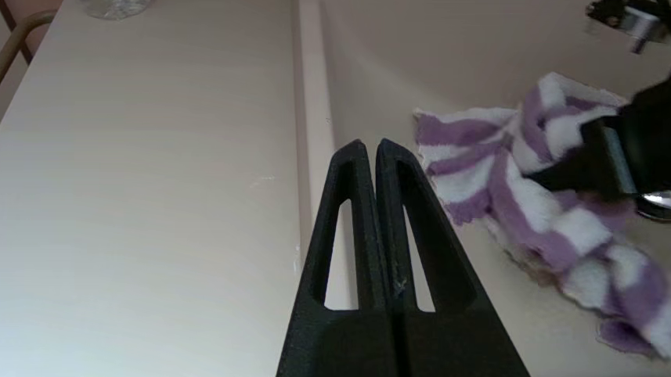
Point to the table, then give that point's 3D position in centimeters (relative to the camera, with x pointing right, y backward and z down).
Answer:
(136, 205), at (-13.3, -33.5, 1.1)

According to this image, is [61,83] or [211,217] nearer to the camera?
[211,217]

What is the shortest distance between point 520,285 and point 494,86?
0.623ft

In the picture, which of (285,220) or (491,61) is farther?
(491,61)

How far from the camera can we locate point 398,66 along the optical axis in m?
0.450

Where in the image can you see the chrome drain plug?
[669,205]

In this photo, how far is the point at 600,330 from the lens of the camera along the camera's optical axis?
36.1 cm

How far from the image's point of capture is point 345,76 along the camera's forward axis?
0.428 meters

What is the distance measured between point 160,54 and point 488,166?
294mm

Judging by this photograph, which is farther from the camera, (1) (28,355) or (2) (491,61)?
(2) (491,61)

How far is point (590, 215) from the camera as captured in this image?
0.338 m

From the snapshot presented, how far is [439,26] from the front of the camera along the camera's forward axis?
433 mm

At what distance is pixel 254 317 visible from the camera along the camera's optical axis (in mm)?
290

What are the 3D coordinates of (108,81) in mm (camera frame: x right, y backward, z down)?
(-187, -410, -88)

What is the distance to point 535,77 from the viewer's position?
469 millimetres

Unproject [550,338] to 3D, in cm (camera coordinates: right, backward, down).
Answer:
(14.8, -35.5, 10.4)

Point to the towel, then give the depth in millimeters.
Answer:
(533, 198), 361 millimeters

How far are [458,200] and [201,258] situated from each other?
20.6cm

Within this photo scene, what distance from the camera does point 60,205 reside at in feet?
1.088

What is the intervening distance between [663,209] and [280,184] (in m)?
0.323
